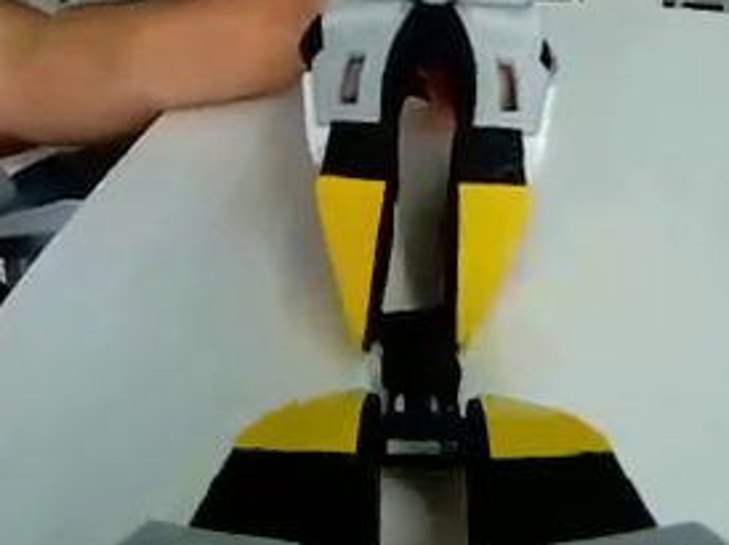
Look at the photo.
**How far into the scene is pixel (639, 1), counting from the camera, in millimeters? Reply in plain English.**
In camera coordinates, pixel (639, 1) has a depth of 1722 millimeters.

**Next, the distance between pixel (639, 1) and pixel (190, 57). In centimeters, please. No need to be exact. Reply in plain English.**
The vector from pixel (639, 1) to pixel (190, 57) has a length of 201 centimeters.

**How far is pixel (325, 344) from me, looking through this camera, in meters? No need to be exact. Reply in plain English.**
The distance from the camera to pixel (325, 344) is 0.17 meters.

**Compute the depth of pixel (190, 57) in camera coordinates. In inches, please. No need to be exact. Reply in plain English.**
The camera is separated from pixel (190, 57) by 12 inches.

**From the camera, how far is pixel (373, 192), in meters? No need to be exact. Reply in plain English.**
In camera coordinates, pixel (373, 192) has a depth of 0.17 meters.

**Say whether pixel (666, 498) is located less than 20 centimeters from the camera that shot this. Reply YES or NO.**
YES

